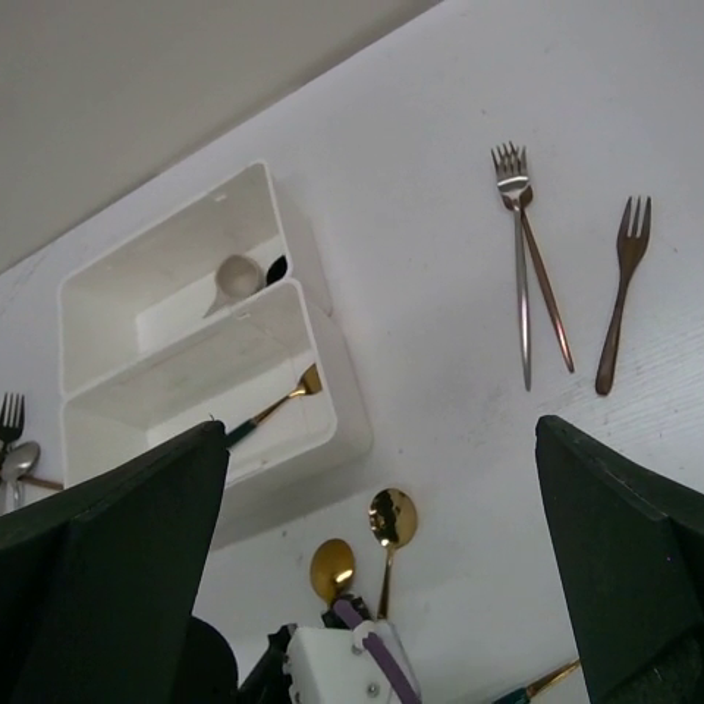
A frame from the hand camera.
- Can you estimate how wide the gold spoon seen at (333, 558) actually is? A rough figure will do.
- 44 mm.
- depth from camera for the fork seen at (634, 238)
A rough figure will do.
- 458 mm.
